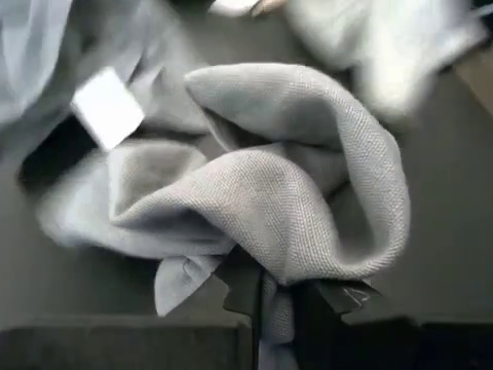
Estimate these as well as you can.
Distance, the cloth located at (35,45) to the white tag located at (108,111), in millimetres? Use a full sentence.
A straight line from the cloth located at (35,45) to the white tag located at (108,111) would be 71 mm long.

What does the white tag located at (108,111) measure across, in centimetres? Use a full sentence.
In reality, the white tag located at (108,111) is 4.0 cm wide.

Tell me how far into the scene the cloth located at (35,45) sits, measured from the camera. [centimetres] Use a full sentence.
From where the picture was taken, the cloth located at (35,45) is about 23.8 cm away.

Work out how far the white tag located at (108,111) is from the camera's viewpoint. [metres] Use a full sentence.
In this image, the depth of the white tag located at (108,111) is roughly 0.241 m.

